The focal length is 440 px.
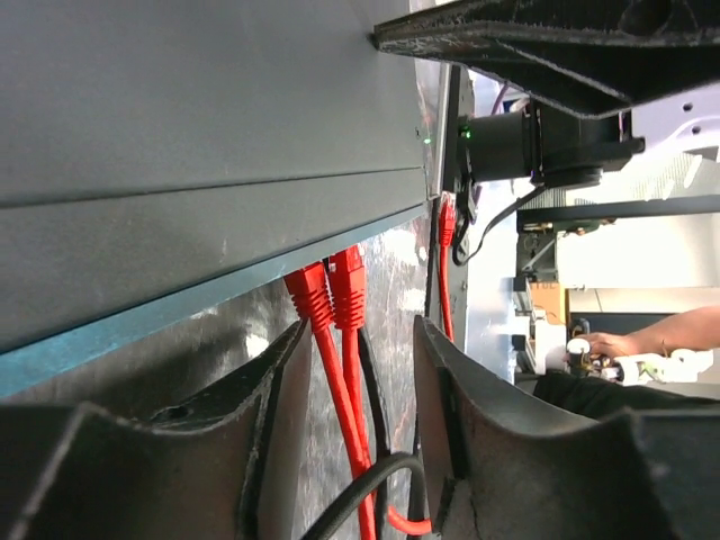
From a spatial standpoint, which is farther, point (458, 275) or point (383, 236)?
point (458, 275)

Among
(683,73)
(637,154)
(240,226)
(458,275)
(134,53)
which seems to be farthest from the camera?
(458,275)

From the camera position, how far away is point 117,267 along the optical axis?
6.1 cm

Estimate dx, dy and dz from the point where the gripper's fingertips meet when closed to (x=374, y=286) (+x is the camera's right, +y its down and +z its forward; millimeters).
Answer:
(6, -10, 102)

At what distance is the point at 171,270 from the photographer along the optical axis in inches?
2.75

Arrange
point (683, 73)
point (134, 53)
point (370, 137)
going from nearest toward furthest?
point (134, 53)
point (683, 73)
point (370, 137)

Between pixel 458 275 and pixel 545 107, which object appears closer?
pixel 545 107

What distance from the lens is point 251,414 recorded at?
72 millimetres

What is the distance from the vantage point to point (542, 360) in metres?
1.050

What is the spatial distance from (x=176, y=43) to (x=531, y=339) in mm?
1011

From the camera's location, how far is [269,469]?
79 mm

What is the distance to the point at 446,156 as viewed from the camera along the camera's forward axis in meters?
0.405

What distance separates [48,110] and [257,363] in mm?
64

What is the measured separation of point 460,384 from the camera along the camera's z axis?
8.8 cm

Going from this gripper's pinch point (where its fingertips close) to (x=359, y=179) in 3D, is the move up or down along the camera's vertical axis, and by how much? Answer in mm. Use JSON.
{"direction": "up", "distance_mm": 47}

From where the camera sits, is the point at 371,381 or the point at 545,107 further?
the point at 545,107

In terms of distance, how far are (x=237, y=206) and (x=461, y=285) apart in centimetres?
37.5

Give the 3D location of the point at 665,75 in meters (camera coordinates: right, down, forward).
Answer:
(0.081, -0.053, 0.118)

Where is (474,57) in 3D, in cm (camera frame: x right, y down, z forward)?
(3.6, -7.2, 14.7)

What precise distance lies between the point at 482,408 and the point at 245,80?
0.076 m

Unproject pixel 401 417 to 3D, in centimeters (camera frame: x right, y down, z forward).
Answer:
(2.3, 9.6, 28.8)

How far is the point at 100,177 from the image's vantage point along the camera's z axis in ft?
0.193

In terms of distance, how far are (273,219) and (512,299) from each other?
82.3 cm

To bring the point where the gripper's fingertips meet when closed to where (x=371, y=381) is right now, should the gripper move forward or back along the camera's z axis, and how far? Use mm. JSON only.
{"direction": "forward", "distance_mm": 36}

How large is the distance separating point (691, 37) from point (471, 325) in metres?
0.419

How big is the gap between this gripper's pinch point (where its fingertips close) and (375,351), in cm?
10.5

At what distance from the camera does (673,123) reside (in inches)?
13.24
